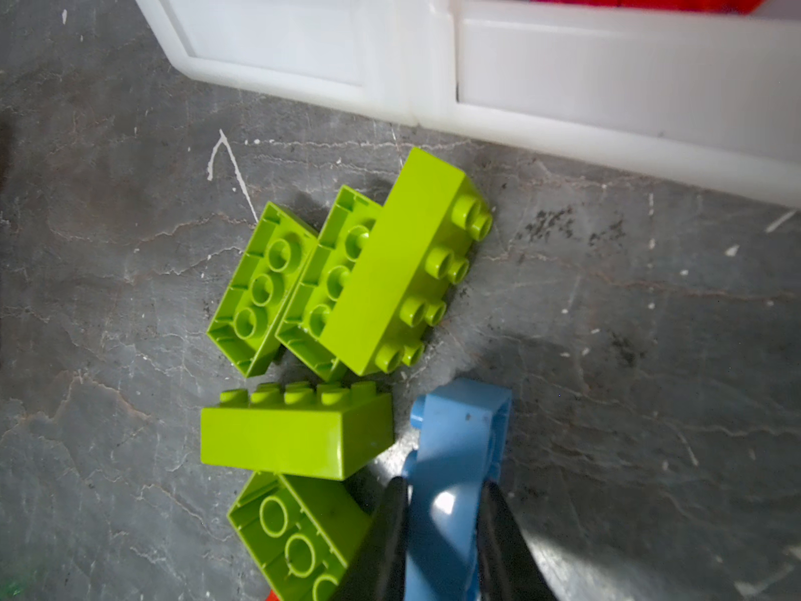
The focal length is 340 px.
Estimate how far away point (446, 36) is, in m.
0.080
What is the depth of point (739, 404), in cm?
9.4
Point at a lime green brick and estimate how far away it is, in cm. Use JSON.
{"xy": [306, 430], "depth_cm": 10.7}
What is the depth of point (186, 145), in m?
0.184
